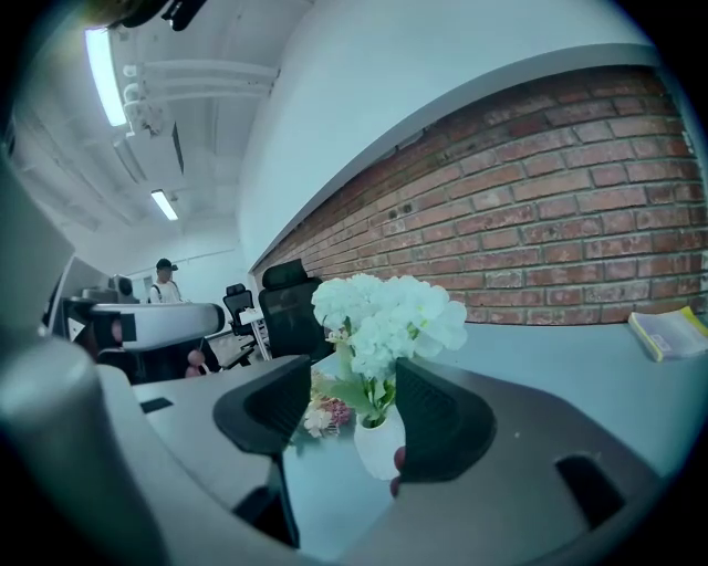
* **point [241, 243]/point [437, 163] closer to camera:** Point [437, 163].
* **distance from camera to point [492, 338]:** 0.38m.
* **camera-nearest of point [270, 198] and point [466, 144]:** Point [466, 144].
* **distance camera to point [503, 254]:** 0.38m.
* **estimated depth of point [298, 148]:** 0.81m.
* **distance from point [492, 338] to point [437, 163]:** 0.57m.
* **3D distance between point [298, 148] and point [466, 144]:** 0.87m.
